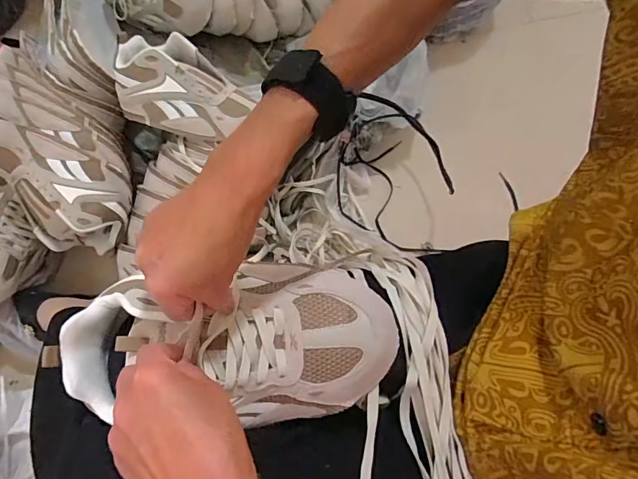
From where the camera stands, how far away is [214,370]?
0.287 metres

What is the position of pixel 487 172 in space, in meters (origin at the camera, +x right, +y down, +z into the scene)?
(0.340, -0.139, 0.915)

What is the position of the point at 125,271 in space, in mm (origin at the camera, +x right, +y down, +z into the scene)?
(-291, 49, 569)

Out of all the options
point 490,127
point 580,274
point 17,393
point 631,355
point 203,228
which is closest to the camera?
point 203,228

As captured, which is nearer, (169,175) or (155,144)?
(169,175)

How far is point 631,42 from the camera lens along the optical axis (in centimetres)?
24.2

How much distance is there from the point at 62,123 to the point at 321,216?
44.0 centimetres

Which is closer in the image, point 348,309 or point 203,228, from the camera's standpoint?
point 203,228

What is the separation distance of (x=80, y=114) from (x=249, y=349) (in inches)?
18.06

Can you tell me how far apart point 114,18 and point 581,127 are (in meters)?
0.885

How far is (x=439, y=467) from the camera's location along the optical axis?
0.325 meters

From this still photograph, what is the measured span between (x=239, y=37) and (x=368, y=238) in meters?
0.422

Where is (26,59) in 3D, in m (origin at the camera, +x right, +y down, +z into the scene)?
(-0.443, -0.273, 0.555)

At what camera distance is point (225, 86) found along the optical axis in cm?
59.3

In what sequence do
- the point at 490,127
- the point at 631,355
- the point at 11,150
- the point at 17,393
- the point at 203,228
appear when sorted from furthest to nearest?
the point at 490,127, the point at 17,393, the point at 11,150, the point at 631,355, the point at 203,228

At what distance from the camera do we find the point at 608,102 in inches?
10.73

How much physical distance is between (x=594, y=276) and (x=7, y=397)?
0.735 meters

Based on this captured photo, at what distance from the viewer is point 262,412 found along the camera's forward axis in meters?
0.319

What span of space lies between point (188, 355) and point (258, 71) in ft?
1.931

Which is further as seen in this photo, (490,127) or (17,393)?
(490,127)

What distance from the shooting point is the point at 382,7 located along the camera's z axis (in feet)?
0.788

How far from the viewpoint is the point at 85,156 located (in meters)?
0.518

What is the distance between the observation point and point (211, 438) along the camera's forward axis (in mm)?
195
